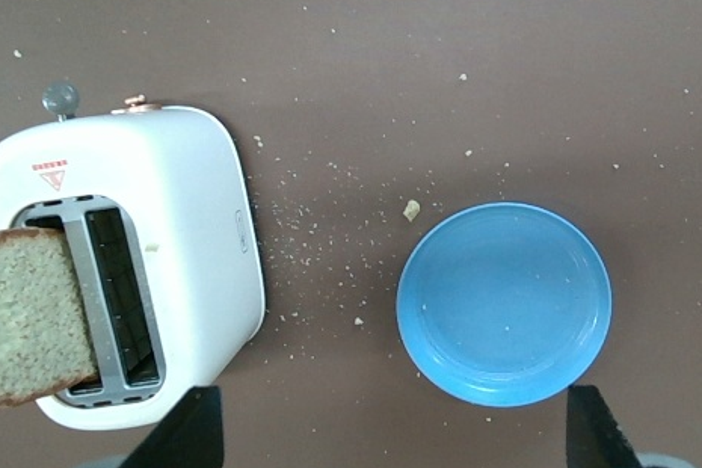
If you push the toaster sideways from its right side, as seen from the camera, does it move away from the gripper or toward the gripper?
Away from the gripper.

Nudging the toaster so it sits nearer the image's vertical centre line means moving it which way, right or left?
Right.

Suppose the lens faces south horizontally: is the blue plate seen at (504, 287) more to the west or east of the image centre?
West.

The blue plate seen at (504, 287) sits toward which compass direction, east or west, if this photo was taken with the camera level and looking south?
West.

